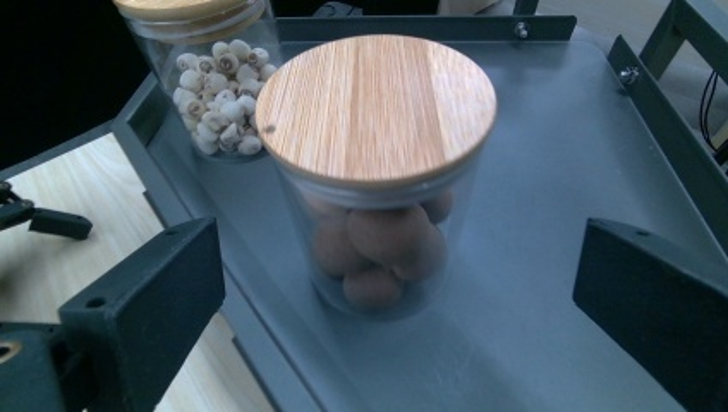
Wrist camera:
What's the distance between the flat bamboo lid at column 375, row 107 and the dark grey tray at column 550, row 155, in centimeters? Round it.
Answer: 14 cm
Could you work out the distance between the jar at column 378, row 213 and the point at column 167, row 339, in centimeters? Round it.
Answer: 6 cm
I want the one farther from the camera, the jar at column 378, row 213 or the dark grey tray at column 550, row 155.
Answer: the dark grey tray
